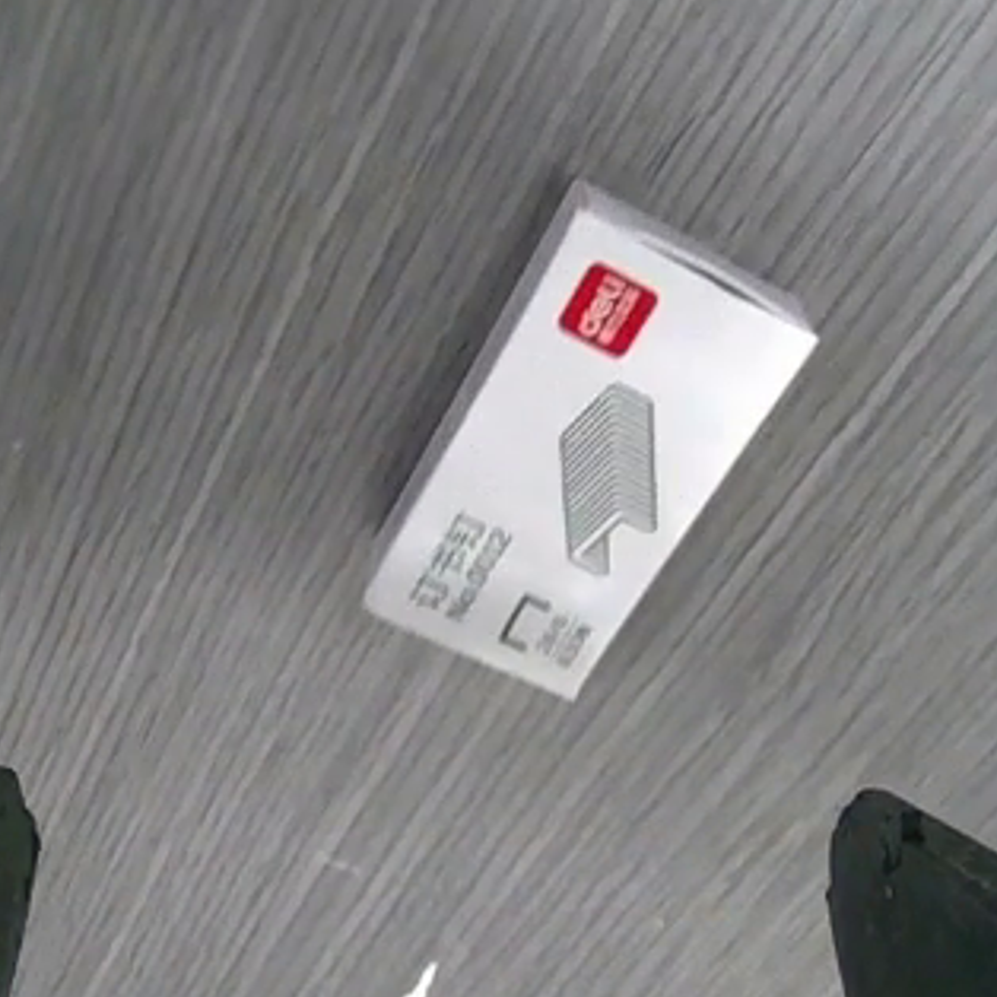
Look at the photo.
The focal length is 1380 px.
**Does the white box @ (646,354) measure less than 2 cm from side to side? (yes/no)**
no

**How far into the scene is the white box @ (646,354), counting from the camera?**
about 15 cm

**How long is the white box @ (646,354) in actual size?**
about 6 cm

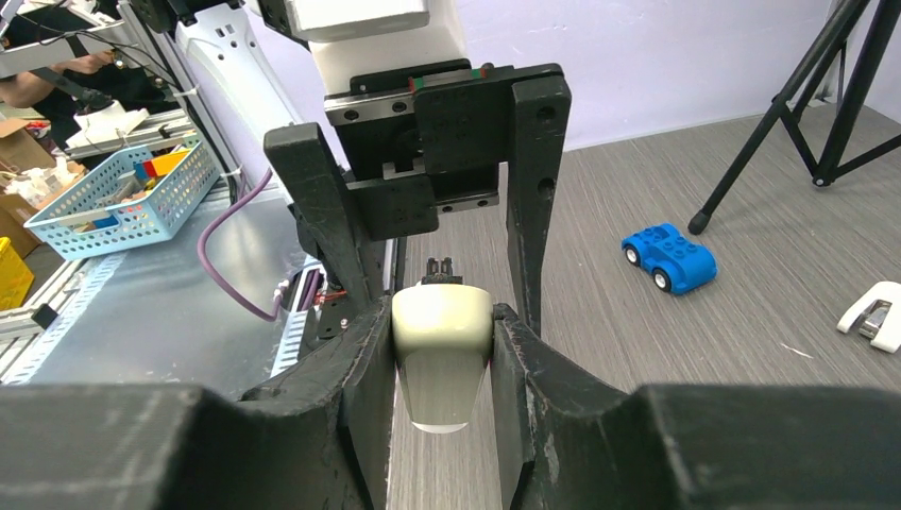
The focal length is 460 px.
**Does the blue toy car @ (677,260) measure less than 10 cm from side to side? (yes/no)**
yes

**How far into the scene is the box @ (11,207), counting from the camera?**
about 104 cm

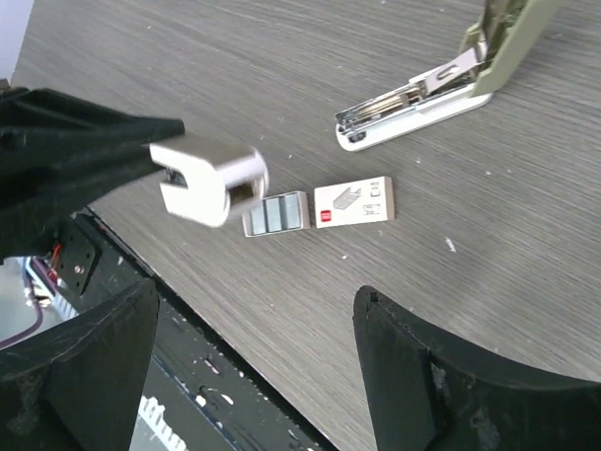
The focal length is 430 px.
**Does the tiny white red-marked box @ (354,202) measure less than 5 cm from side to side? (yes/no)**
yes

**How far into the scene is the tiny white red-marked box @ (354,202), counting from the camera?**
about 30 cm

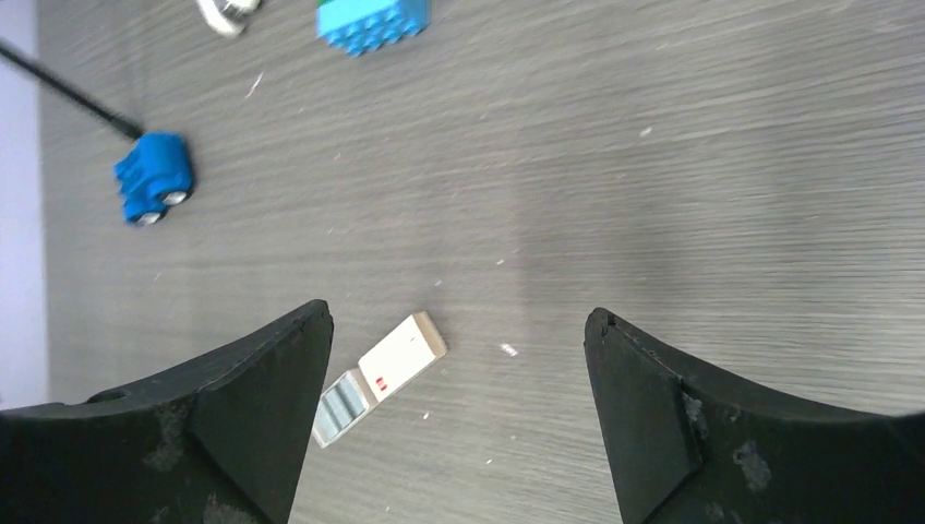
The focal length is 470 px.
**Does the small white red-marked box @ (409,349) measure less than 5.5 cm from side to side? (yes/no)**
yes

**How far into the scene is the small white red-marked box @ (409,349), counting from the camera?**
about 29 cm

